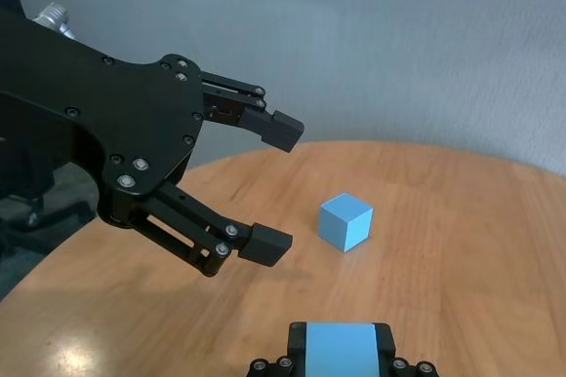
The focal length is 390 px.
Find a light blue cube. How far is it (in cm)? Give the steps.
Pixel: (345, 215)
Edge pixels: (332, 242), (357, 198)
Size in pixels = sqrt((357 - 332)^2 + (242 - 198)^2) = 51 px
Actual size ≈ 4.1 cm
Depth = focal length * actual size / size in pixels = 390 * 4.1 / 51 = 31.4 cm
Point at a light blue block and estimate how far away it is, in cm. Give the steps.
Pixel: (342, 350)
Edge pixels: (305, 365), (378, 365)
Size in pixels = 378 - 305 = 73 px
Actual size ≈ 2.7 cm
Depth = focal length * actual size / size in pixels = 390 * 2.7 / 73 = 14.4 cm
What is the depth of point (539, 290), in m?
0.287
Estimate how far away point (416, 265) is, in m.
0.302
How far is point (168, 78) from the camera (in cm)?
17.4
